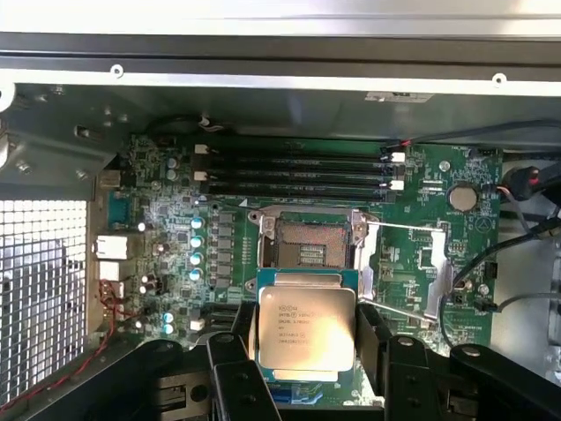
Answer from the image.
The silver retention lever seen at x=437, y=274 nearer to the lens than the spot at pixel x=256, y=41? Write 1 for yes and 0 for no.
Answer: 0
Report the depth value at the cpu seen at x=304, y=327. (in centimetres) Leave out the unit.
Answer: 13.8
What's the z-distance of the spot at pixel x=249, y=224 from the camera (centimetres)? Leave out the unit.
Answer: 28.2
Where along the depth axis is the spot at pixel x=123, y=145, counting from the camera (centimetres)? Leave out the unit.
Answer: 28.8
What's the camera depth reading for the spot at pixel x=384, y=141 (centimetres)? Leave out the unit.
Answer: 27.0
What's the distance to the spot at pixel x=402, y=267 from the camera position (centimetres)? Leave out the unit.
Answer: 27.5
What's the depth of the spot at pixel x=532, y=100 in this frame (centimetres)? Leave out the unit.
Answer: 15.9
